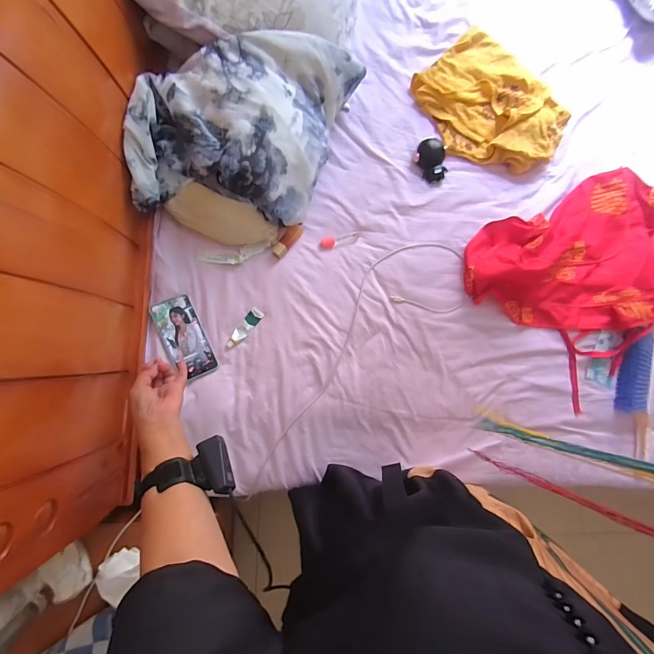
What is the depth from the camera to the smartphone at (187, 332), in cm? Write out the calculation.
Opposite edges: (166, 300), (200, 377)
Physical size across the view ≈ 16.8 cm
Size in pixels = √((200 − 166)² + (377 − 300)²) = 84 px
Focal length ≈ 350 px
Distance from the camera = focal length × physical size ÷ size in pixels = 350 × 16.8 ÷ 84 = 70.0 cm
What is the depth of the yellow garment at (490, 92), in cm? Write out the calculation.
Opposite edges: (445, 51), (543, 164)
Physical size across the view ≈ 34.7 cm
Size in pixels = √((543 − 445)² + (164 − 51)²) = 150 px
Distance from the camera = focal length × physical size ÷ size in pixels = 350 × 34.7 ÷ 150 = 81.0 cm
